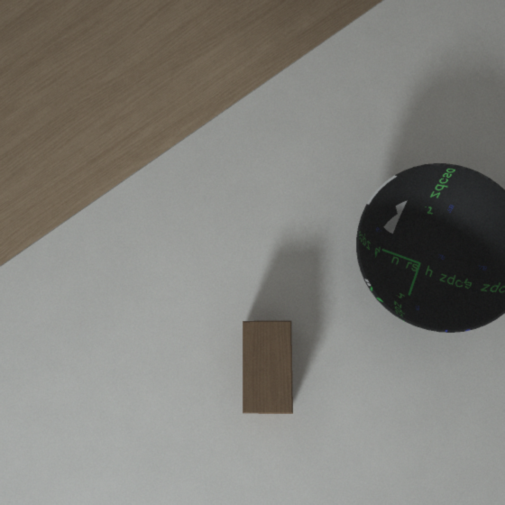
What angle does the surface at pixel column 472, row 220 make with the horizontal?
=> About 51 degrees
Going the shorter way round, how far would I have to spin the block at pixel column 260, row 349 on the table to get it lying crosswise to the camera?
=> About 90 degrees
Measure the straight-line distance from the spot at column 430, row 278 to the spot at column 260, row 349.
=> About 17.9 centimetres
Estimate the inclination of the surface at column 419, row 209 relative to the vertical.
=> About 43 degrees
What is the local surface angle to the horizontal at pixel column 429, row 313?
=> About 53 degrees
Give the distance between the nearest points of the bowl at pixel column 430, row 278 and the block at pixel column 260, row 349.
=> About 7.2 centimetres
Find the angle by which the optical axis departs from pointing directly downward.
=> About 11 degrees
